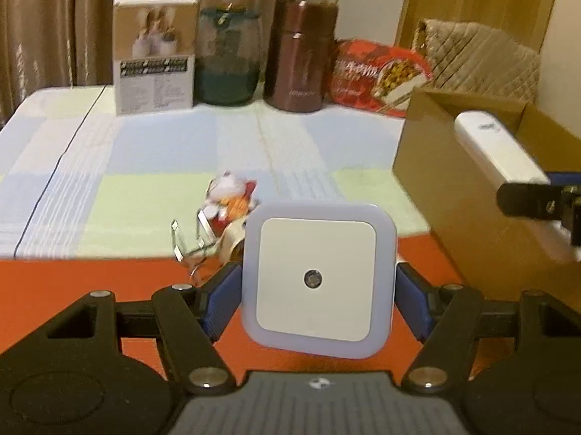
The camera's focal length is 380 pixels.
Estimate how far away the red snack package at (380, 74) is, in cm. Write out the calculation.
Real size ≈ 12.8 cm
Opposite edges: (373, 112), (386, 45)
Size in the image = sqrt((386 - 373)^2 + (112 - 45)^2) = 68 px
Depth = focal length * real size / size in the image = 380 * 12.8 / 68 = 71.5 cm
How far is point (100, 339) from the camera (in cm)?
6.4
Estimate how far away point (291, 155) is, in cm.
51.4
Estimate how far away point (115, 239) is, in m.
0.328
